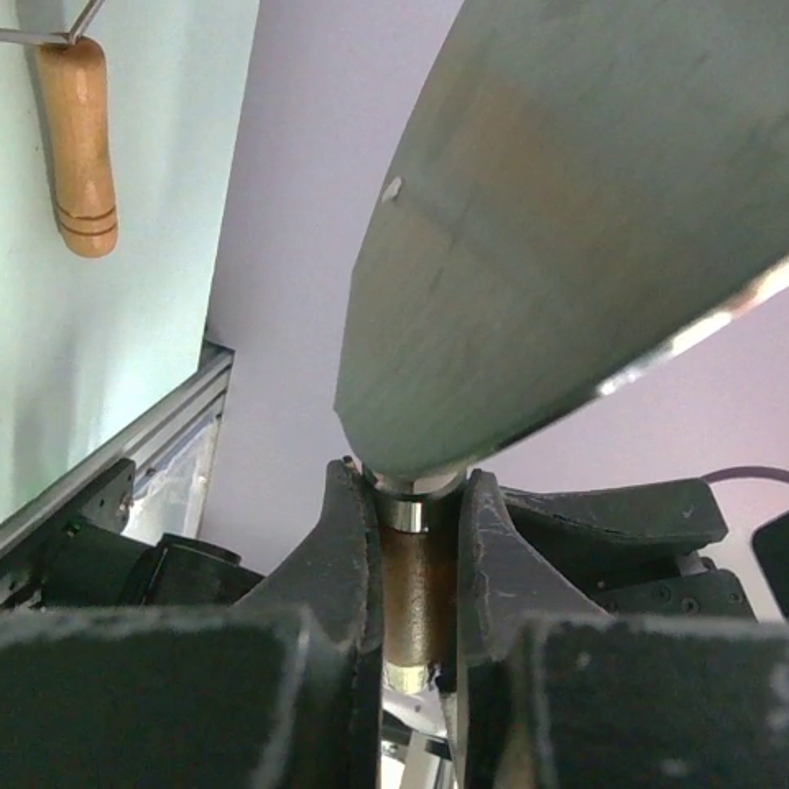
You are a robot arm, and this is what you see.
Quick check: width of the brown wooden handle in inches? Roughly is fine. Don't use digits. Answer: one inch
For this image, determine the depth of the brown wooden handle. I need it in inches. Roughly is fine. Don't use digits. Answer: twelve inches
